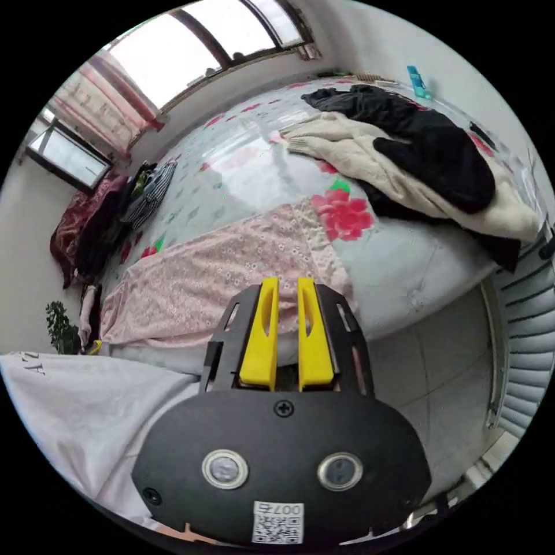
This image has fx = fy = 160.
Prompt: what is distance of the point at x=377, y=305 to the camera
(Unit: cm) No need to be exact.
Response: roughly 18 cm

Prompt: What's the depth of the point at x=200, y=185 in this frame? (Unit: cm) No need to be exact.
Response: roughly 42 cm

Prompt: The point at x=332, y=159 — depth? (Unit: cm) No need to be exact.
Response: roughly 25 cm

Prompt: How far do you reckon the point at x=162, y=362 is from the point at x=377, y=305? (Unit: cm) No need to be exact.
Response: roughly 42 cm

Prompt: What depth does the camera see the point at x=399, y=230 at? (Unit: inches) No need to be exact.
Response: roughly 8 in

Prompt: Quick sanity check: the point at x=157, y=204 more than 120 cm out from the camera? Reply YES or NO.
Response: NO

